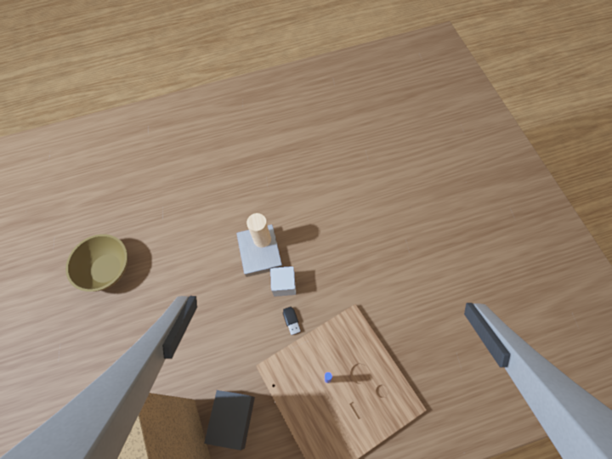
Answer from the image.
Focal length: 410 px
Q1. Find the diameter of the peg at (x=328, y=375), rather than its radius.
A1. 8 mm.

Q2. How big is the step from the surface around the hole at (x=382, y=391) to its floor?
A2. 4 mm.

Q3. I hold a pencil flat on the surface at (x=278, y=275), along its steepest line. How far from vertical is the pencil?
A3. 90 deg.

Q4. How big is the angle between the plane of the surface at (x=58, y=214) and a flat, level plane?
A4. 0 deg.

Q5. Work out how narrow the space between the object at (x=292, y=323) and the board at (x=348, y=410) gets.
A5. 7 mm.

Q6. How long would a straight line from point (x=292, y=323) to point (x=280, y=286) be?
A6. 49 mm.

